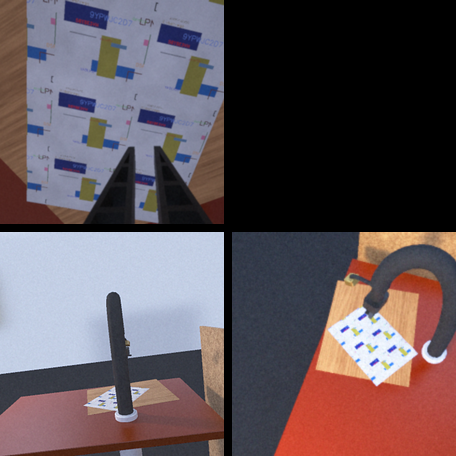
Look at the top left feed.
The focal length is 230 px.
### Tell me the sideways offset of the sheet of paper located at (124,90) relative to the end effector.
Left: 0.019 m.

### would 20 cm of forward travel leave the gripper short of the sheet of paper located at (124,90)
Nope.

